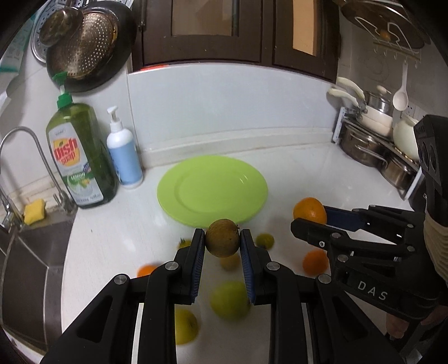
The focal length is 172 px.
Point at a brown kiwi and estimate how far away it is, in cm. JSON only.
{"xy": [223, 238], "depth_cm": 11.0}
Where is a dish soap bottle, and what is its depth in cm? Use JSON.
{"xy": [80, 156], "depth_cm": 23.0}
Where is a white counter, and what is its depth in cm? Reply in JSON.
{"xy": [321, 174], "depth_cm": 42.1}
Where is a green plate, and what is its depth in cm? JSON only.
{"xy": [211, 190], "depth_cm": 35.0}
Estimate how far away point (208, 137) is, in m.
0.446
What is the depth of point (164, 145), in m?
0.418
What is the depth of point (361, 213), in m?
0.119
